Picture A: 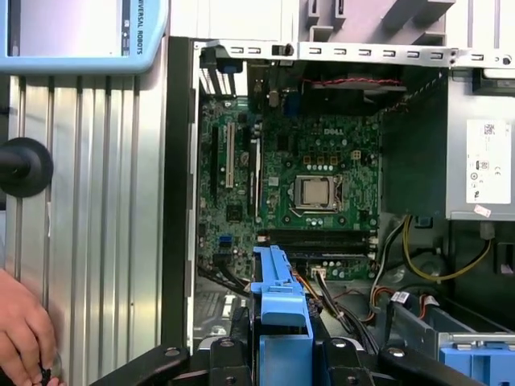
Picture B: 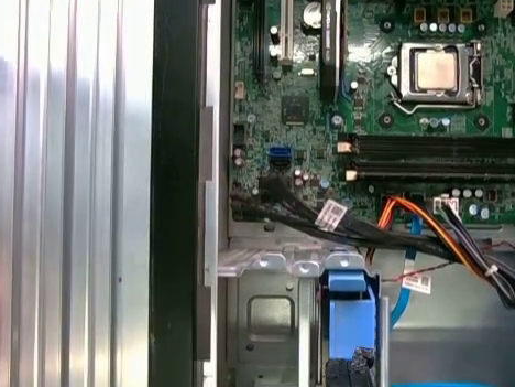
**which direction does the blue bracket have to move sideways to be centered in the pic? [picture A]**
right

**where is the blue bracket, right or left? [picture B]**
right

